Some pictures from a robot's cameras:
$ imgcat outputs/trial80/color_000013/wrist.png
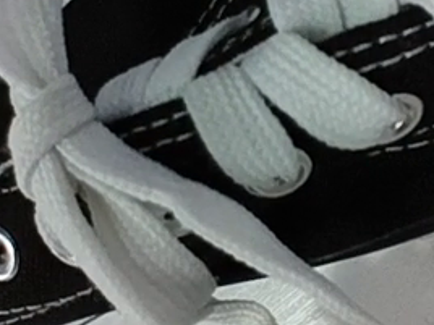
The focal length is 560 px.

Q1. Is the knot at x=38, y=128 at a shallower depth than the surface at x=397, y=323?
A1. Yes

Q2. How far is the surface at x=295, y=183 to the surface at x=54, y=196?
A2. 3.1 cm

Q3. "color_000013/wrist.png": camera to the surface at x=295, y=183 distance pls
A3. 7.3 cm

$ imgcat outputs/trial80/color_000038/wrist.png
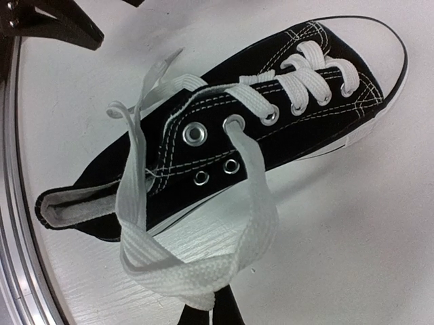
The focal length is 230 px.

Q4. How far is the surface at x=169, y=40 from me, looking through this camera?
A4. 18.8 cm

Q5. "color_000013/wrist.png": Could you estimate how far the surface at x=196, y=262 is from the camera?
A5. 7.3 cm

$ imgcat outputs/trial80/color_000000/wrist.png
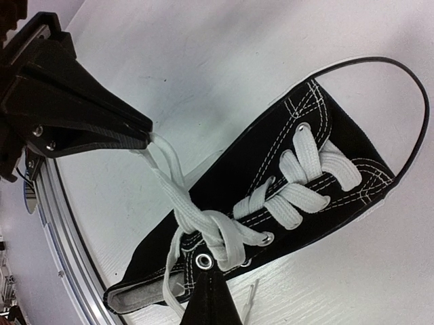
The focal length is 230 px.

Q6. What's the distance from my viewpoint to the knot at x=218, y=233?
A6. 10.6 cm

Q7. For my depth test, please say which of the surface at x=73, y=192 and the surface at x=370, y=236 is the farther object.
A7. The surface at x=73, y=192

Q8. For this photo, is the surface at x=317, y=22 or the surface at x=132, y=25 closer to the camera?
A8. The surface at x=317, y=22

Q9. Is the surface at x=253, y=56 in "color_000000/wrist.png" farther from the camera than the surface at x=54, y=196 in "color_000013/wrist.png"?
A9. Yes

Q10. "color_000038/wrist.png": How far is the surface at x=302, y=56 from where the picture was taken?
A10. 10.9 cm

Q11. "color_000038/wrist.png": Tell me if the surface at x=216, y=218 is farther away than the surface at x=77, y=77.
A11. No

